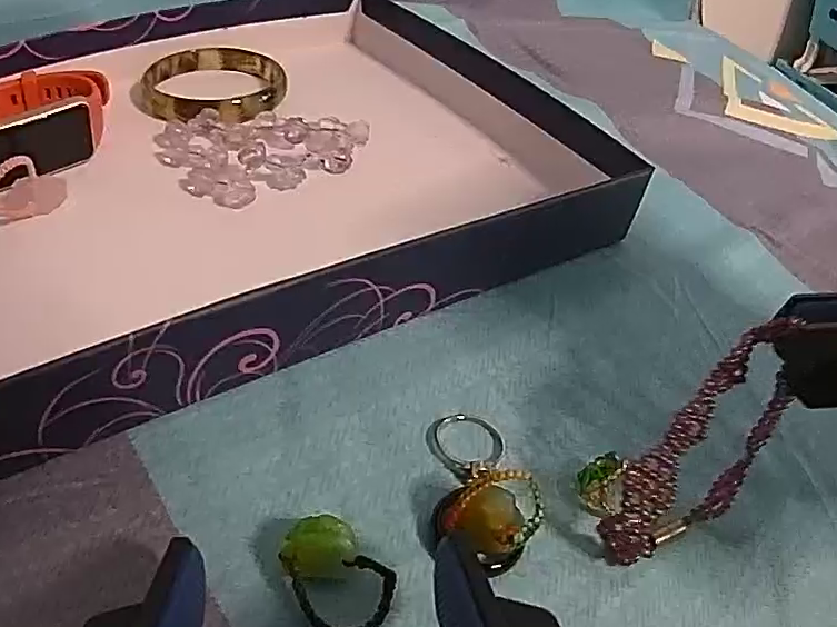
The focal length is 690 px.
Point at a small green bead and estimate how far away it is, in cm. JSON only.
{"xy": [315, 547], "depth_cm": 13.5}
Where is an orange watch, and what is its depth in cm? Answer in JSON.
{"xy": [31, 116], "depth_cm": 20.3}
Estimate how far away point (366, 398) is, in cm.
17.2
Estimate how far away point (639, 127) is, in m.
0.29
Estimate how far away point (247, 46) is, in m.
0.29
